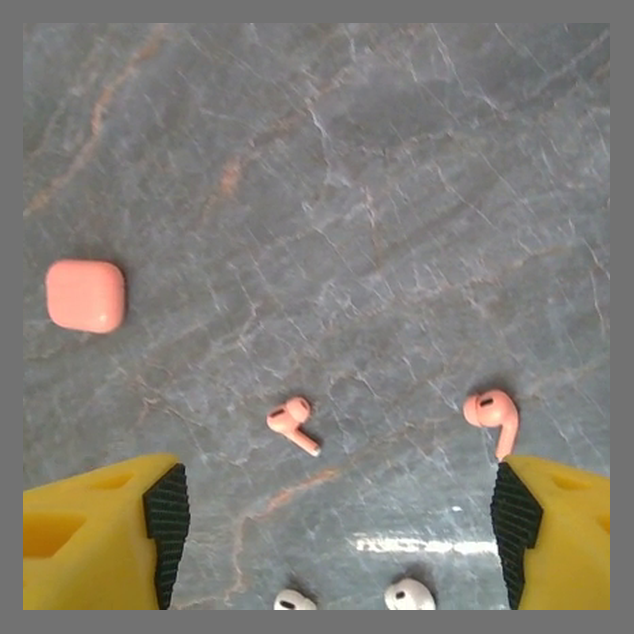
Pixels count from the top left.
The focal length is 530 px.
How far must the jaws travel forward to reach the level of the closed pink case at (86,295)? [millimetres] In the pointing direction, the distance still to close between the jaws and the closed pink case at (86,295) is 219 mm.
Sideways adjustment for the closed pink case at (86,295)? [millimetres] With respect to the gripper tips, the lateral displacement of the closed pink case at (86,295) is 154 mm to the left.
